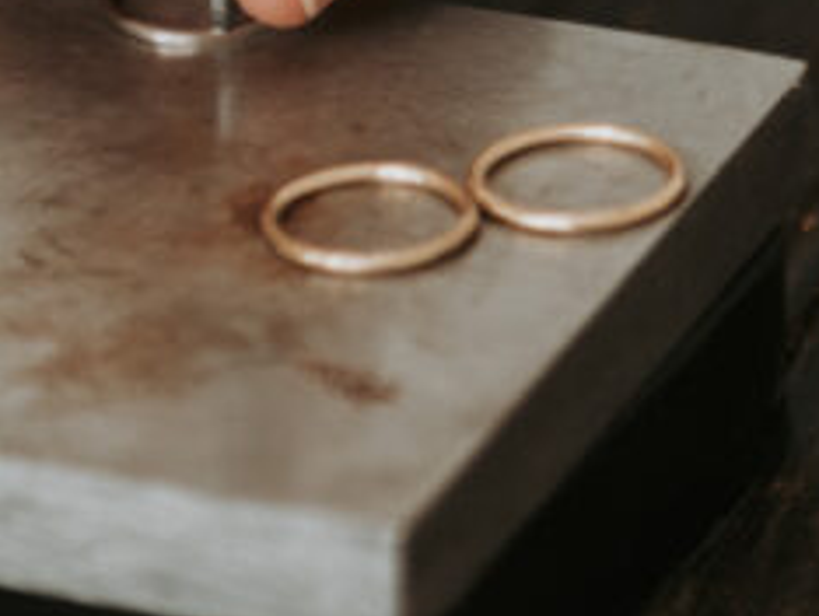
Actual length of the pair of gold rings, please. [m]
close to 0.041 m
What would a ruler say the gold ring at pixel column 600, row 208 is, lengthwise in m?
I'd put the gold ring at pixel column 600, row 208 at 0.021 m.
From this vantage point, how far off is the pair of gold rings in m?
The depth is 0.659 m.
